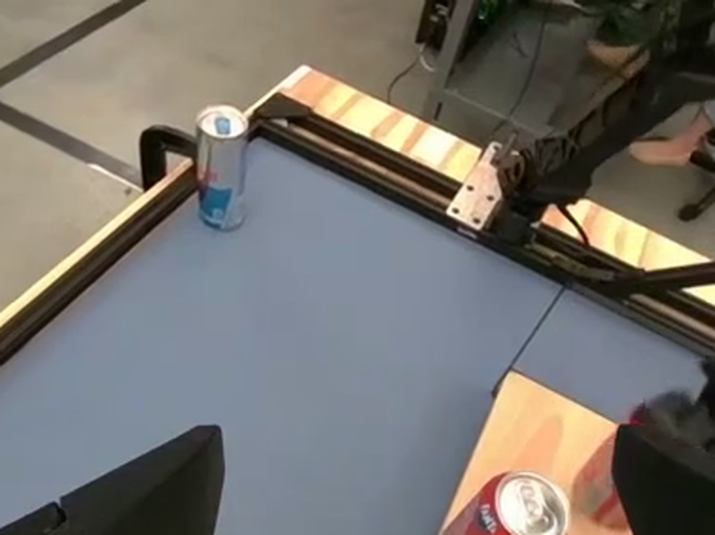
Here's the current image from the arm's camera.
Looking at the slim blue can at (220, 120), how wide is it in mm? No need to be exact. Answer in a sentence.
In reality, the slim blue can at (220, 120) is 51mm wide.

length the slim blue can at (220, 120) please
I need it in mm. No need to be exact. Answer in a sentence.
The longest side of the slim blue can at (220, 120) is approximately 140mm.

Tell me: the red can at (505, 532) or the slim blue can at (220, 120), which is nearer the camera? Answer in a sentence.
The nearer to the camera, of the red can at (505, 532) and the slim blue can at (220, 120), is the red can.

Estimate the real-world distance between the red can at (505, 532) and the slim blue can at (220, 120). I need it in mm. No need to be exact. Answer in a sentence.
Going straight from the red can at (505, 532) to the slim blue can at (220, 120) covers 502mm.

